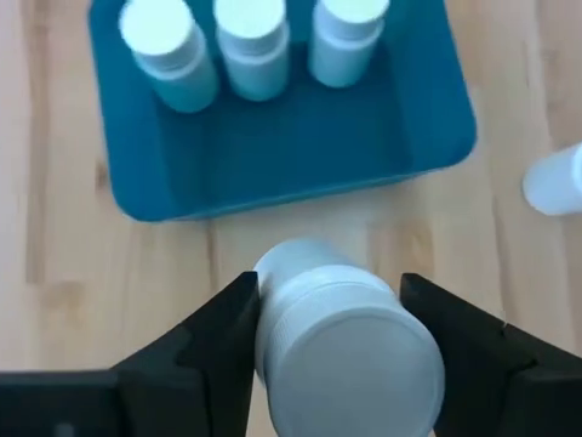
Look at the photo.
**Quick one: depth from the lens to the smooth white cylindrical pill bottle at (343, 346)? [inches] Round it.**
3 inches

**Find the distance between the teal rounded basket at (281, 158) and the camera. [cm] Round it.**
27 centimetres

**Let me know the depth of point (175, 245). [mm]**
265 millimetres

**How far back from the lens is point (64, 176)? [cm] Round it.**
27 centimetres

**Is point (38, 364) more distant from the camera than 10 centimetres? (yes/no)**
yes

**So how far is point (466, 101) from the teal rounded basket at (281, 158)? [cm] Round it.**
12 centimetres

